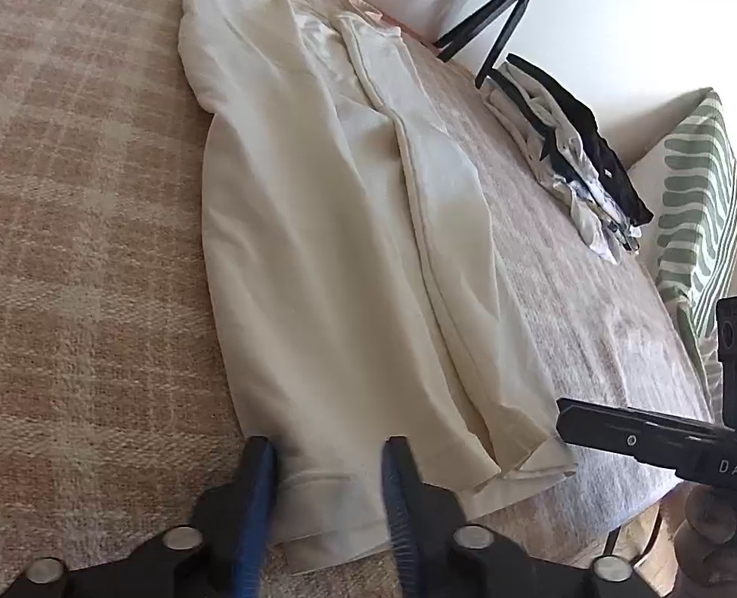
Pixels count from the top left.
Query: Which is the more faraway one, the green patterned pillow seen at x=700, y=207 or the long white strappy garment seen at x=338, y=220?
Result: It would be the green patterned pillow.
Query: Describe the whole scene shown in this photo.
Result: A long cream garment lies loosely folded on a brown and beige checked cover. Behind it are a small pile of clothes and some green and white patterned fabric near a pale wall. Dark gripper jaws reach in at the bottom, and another black device pokes in from the right.
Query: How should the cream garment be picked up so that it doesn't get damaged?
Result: Pinch gently, without tugging
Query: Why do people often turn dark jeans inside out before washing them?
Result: It helps keep the colour on the outside from fading.
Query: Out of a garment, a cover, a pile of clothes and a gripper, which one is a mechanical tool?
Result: Gripper
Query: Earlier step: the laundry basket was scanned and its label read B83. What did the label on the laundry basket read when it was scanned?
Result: The laundry basket's label read B83.
